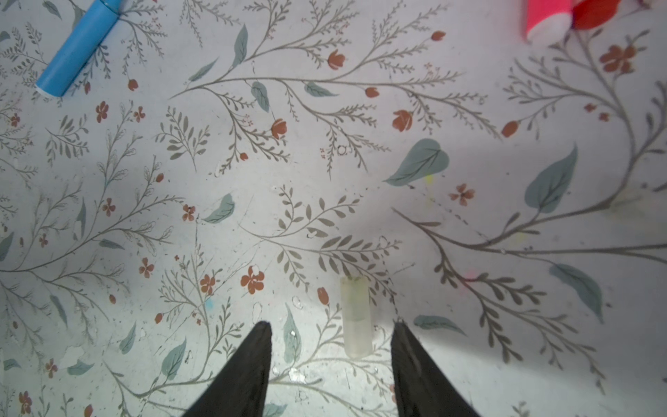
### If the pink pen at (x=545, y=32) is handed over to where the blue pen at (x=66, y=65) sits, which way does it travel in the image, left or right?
Left

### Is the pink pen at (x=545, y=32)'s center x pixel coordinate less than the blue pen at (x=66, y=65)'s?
No

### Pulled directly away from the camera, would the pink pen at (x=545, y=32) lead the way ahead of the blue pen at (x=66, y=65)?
No

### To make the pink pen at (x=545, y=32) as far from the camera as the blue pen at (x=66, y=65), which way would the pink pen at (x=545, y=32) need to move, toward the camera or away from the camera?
Away from the camera

